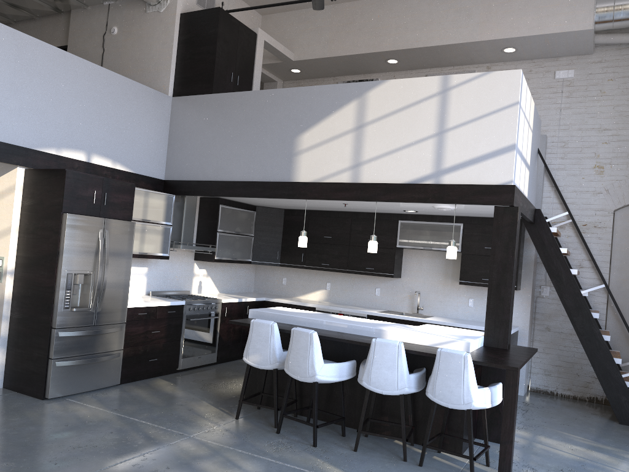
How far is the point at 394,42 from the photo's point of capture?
25.6 ft

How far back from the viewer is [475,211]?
662 cm

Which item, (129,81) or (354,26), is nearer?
(129,81)

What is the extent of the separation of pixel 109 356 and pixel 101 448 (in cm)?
169

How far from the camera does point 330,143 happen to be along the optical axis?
604cm

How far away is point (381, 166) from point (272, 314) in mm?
1910

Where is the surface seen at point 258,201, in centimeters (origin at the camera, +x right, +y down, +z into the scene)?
(-80, -61, 774)

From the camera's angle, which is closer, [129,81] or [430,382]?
[430,382]

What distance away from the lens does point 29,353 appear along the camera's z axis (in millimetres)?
5243

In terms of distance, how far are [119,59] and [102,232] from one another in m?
3.34

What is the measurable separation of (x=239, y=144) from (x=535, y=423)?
15.1 ft

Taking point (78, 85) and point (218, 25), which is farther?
point (218, 25)

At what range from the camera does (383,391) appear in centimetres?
441

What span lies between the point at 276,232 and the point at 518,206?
13.6 ft

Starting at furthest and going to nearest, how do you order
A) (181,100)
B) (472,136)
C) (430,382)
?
(181,100)
(472,136)
(430,382)

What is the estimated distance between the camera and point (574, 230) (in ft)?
24.0

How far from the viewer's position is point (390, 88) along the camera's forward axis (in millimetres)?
5737

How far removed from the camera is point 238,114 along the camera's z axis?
6.65 meters

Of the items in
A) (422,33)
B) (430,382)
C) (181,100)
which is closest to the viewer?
(430,382)

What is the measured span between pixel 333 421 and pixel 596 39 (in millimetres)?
5979

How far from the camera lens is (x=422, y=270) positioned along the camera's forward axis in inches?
308

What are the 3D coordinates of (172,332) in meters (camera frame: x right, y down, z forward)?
(-1.70, 1.05, 6.52)

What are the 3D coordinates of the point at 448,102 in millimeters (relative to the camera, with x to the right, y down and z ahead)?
(1340, -1418, 5438)
